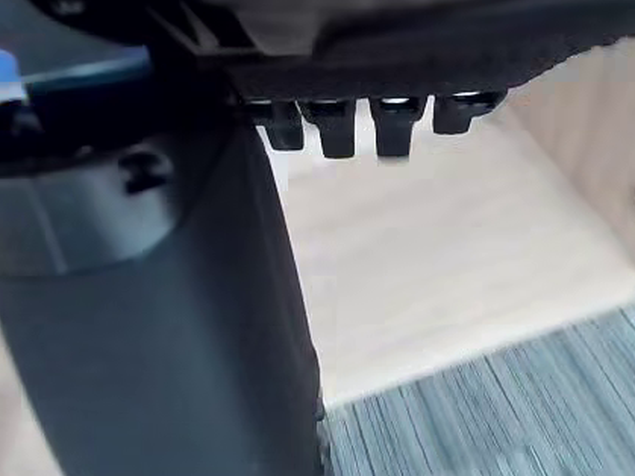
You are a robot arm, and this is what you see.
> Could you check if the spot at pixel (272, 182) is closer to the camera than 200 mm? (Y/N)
Y
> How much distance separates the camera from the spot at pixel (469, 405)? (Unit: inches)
21.2 in
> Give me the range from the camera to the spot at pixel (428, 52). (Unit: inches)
2.3 in
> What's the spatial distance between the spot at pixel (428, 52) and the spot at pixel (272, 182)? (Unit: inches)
1.2 in
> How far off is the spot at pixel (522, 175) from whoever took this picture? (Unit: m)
0.613 m
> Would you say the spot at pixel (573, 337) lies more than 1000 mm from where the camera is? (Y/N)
N
